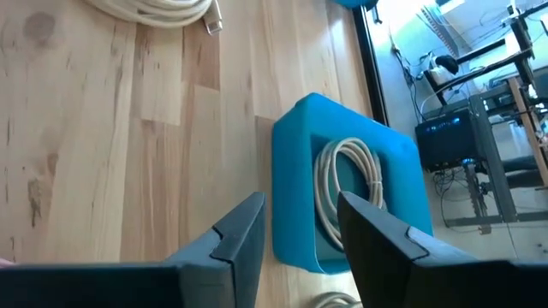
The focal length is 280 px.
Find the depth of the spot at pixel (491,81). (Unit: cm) Roughly 291.9 centimeters.
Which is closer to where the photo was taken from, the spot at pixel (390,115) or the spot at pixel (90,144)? The spot at pixel (90,144) is closer to the camera.
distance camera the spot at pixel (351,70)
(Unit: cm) Roughly 51.6 centimeters.
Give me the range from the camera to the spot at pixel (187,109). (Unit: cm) Its depth is about 27.4 centimeters.
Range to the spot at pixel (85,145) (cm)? The camera is 20.8 centimeters from the spot at pixel (85,145).
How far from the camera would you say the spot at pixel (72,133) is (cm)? I'd say 20.5 centimeters.
